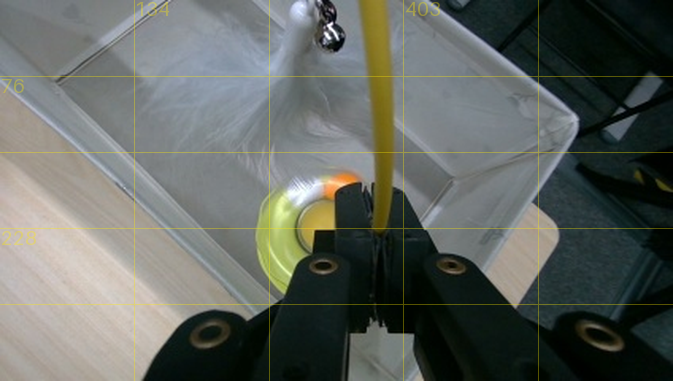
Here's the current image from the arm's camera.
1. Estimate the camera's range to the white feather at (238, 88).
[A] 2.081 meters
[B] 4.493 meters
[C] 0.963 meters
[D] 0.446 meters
[D] 0.446 meters
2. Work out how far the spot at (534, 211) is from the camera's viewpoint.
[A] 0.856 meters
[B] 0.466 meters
[B] 0.466 meters
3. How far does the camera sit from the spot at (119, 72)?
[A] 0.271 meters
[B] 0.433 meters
[B] 0.433 meters
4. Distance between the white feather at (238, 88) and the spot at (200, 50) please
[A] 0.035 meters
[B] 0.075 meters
[B] 0.075 meters
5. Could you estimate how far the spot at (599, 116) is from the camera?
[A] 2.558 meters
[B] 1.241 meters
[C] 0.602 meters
[B] 1.241 meters
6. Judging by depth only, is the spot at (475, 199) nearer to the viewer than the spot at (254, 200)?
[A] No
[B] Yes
[B] Yes
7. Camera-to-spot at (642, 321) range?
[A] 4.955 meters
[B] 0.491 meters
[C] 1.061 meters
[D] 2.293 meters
[C] 1.061 meters
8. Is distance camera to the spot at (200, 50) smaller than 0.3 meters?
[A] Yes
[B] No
[B] No
